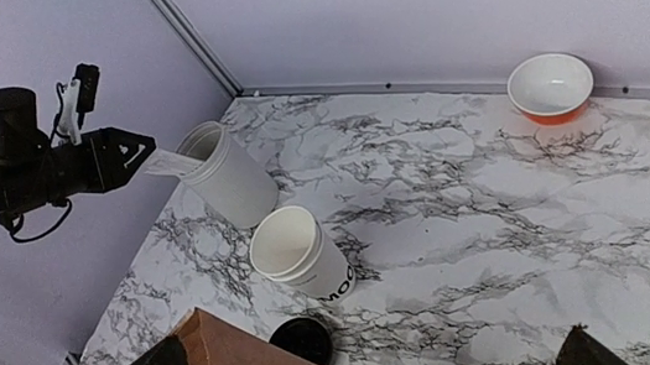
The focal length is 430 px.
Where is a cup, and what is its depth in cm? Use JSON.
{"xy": [294, 251], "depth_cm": 46.7}
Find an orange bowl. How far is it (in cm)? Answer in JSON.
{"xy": [551, 84], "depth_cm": 56.1}
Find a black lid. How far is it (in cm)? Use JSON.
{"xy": [303, 338], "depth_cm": 49.2}
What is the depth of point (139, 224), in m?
0.837
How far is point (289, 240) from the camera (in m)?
0.474
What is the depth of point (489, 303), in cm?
44.1
